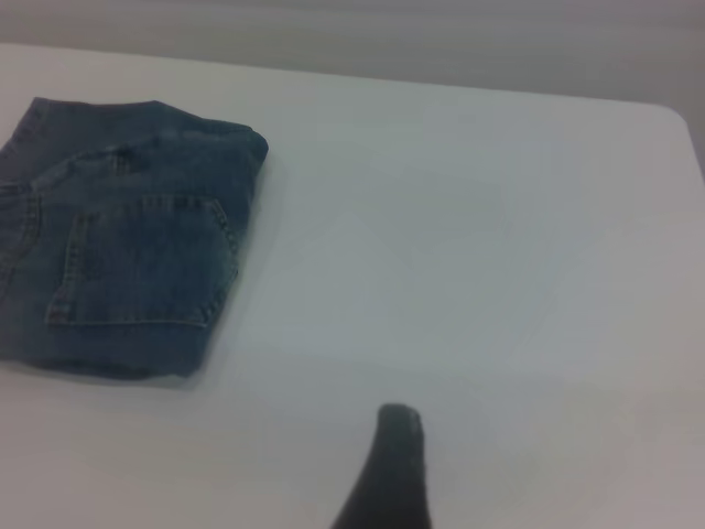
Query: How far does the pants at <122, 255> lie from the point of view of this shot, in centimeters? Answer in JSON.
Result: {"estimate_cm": 50.5}
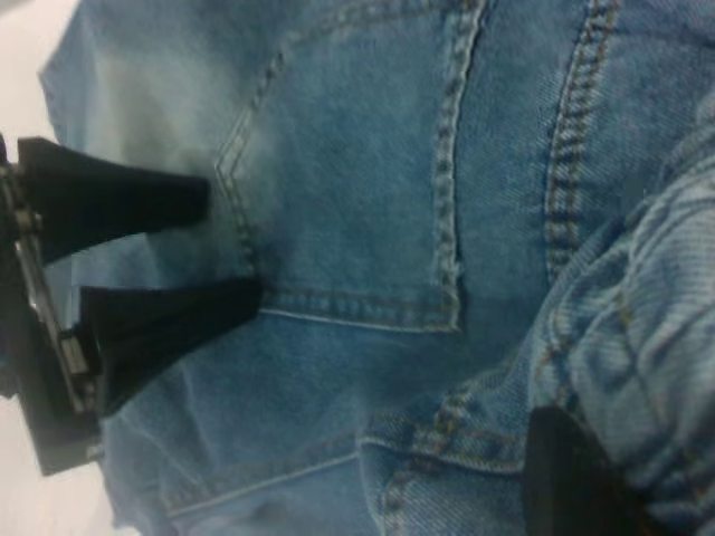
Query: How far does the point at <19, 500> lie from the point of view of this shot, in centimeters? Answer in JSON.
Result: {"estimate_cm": 53.7}
